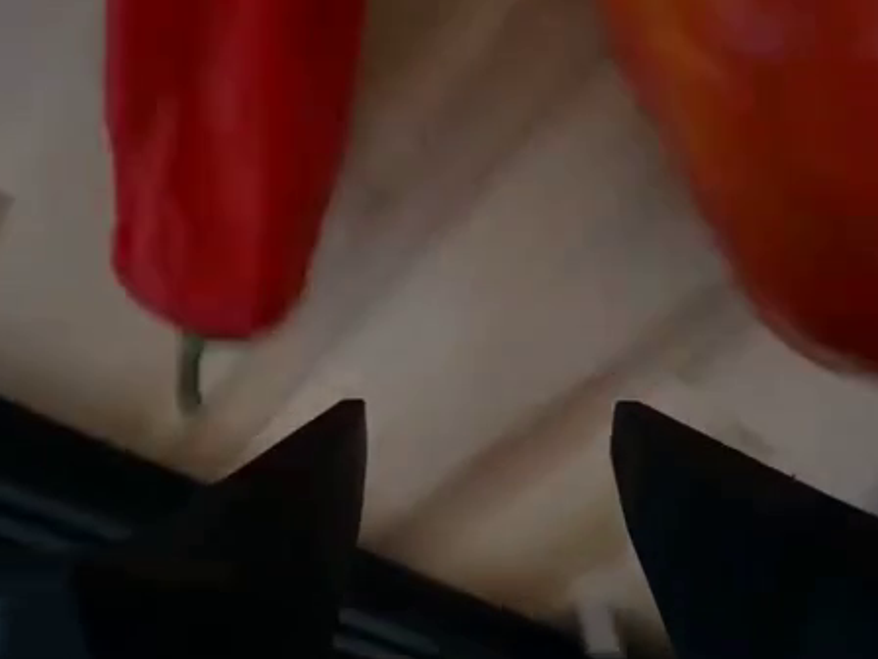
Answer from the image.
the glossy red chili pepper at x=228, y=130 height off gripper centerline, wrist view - 2in up.
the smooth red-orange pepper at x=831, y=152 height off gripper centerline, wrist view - 2in up.
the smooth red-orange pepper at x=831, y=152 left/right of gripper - Right.
